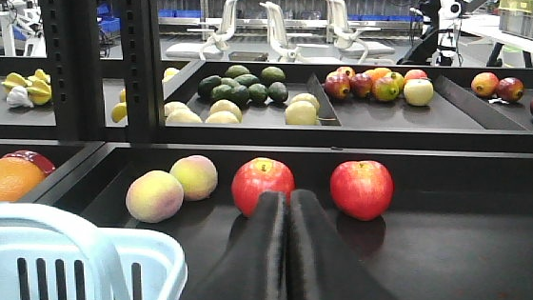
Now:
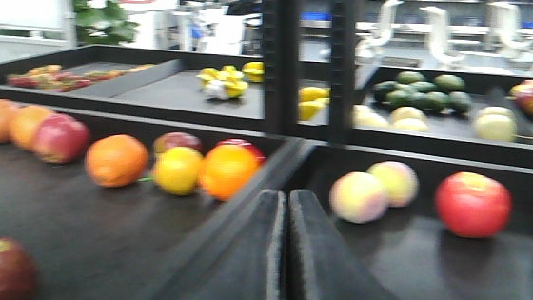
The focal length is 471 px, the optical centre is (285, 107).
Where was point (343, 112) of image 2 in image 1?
[147, 111]
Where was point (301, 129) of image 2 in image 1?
[105, 132]
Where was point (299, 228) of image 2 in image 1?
on the gripper
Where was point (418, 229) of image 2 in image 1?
[216, 218]
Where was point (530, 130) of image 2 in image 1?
[332, 113]
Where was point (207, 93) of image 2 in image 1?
[11, 101]
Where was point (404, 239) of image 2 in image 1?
[200, 231]
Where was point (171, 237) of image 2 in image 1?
out of view
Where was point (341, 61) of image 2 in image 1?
[135, 58]
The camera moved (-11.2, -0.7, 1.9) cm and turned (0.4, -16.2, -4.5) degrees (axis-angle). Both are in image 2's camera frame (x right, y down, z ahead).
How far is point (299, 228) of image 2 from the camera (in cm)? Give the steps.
Match in image 1: it moves with the camera, so can't triangulate
Depth ≈ 9.7 cm
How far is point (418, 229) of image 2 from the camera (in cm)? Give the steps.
Match in image 1: (216, 218)
Lens distortion: small
With the camera's turn undone = (216, 218) rotated by (-0.4, 16.2, 4.5) degrees = (341, 221)
Shift in x = 341 − 418 = -77 px
Pixels from centre = 341 − 285 = 56 px
Depth = (focal length × move right − pixels from centre × move ahead) ÷ shift = (471 × (-11.2) − 56 × 1.9) ÷ (-77) = (-5275.2 − 106.4) ÷ (-77) = -5381.6 ÷ (-77) = 69.9 cm
